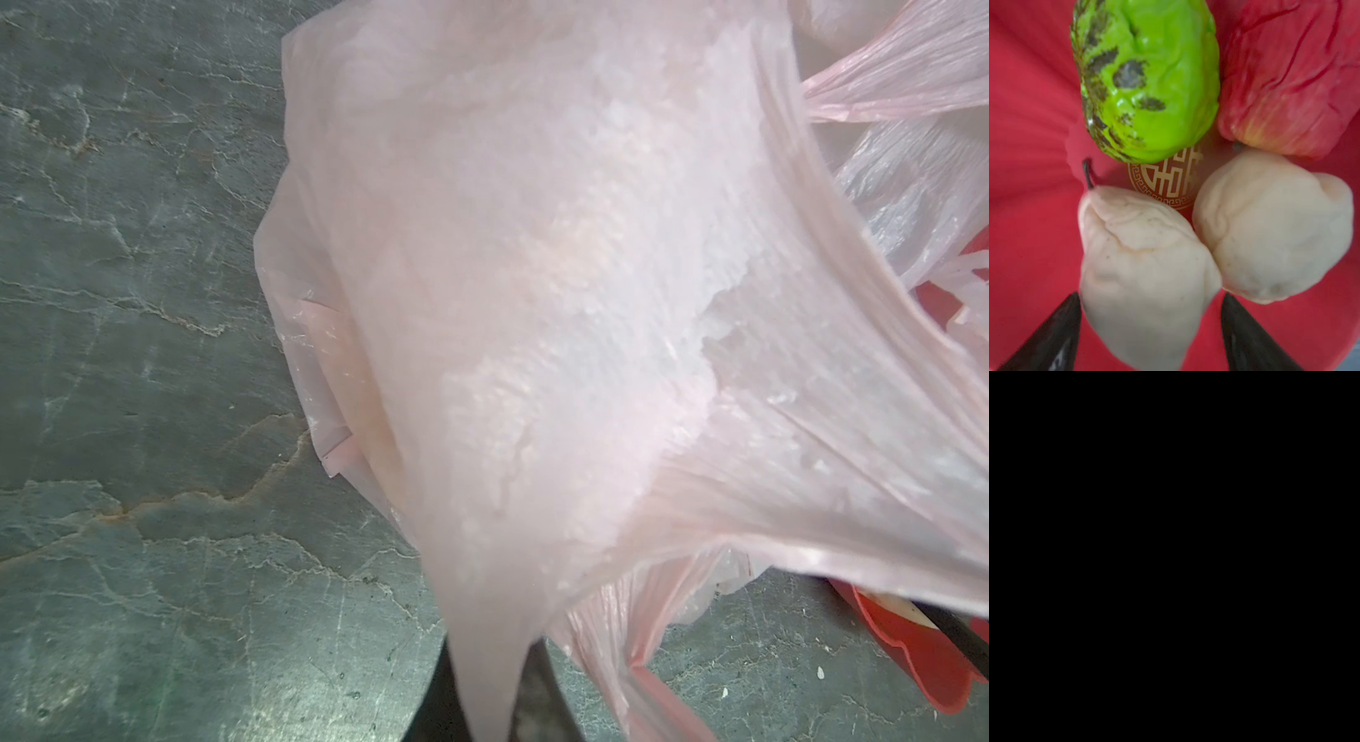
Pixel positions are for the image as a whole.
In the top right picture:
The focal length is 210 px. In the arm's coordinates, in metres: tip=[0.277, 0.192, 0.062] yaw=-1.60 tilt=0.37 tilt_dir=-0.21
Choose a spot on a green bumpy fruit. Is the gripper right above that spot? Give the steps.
Green bumpy fruit: at (1148, 80)
Spot straight below the gripper: (1150, 303)
Gap right in the image ≈ -0.002 m
Gap up in the image ≈ 0.084 m
Image right, in the arm's axes = (cos(yaw), sin(yaw)) = (cos(-1.60), sin(-1.60)) = (-0.029, -1.000)
Image up, in the arm's axes = (-sin(yaw), cos(yaw)) = (1.000, -0.029)
Move = gap right · image right + gap up · image up = -0.002 · (-0.029, -1.000) + 0.084 · (1.000, -0.029) = (0.084, 0.000) m
Goal = tip + move = (0.277, 0.192) + (0.084, 0.000) = (0.361, 0.192) m
Distance to move = √(0.084² + 0.000²) = 0.084 m
Lined up (within 0.02 m)? 0.084 ≥ 0.02, so no
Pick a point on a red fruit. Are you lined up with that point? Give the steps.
Red fruit: at (1302, 74)
Spot straight below the gripper: (1150, 303)
Gap right in the image ≈ 0.055 m
Gap up in the image ≈ 0.090 m
Image right, in the arm's axes = (cos(yaw), sin(yaw)) = (cos(-1.60), sin(-1.60)) = (-0.029, -1.000)
Image up, in the arm's axes = (-sin(yaw), cos(yaw)) = (1.000, -0.029)
Move = gap right · image right + gap up · image up = 0.055 · (-0.029, -1.000) + 0.090 · (1.000, -0.029) = (0.088, -0.058) m
Goal = tip + move = (0.277, 0.192) + (0.088, -0.058) = (0.365, 0.134) m
Distance to move = √(0.088² + (-0.058)²) = 0.105 m
Lined up (within 0.02 m)? 0.105 ≥ 0.02, so no
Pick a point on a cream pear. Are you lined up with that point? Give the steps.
Cream pear: at (1141, 263)
Spot straight below the gripper: (1150, 303)
Gap right in the image ≈ -0.005 m
Gap up in the image ≈ 0.023 m
Image right, in the arm's axes = (cos(yaw), sin(yaw)) = (cos(-1.60), sin(-1.60)) = (-0.029, -1.000)
Image up, in the arm's axes = (-sin(yaw), cos(yaw)) = (1.000, -0.029)
Move = gap right · image right + gap up · image up = -0.005 · (-0.029, -1.000) + 0.023 · (1.000, -0.029) = (0.023, 0.004) m
Goal = tip + move = (0.277, 0.192) + (0.023, 0.004) = (0.300, 0.196) m
Distance to move = √(0.023² + 0.004²) = 0.023 m
Lined up (within 0.02 m)? 0.023 ≥ 0.02, so no
